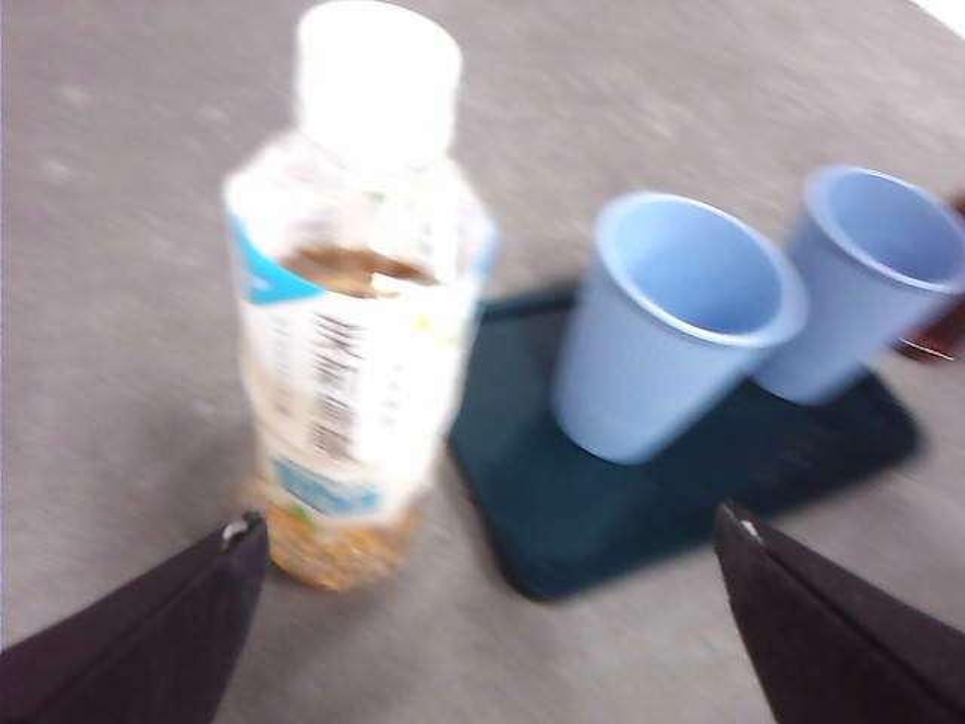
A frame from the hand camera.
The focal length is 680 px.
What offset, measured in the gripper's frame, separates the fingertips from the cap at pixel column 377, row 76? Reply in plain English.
22 mm left, 76 mm up and 33 mm forward in the gripper frame.
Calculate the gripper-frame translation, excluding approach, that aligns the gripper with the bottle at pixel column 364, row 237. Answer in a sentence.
Move the gripper 29 mm left and 45 mm up.
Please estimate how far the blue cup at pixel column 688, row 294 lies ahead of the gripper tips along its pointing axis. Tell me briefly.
213 mm forward.
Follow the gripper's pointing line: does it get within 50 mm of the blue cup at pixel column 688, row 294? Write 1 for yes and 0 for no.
0
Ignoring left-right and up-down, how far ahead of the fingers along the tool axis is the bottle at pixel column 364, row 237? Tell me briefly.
Close to 43 mm.
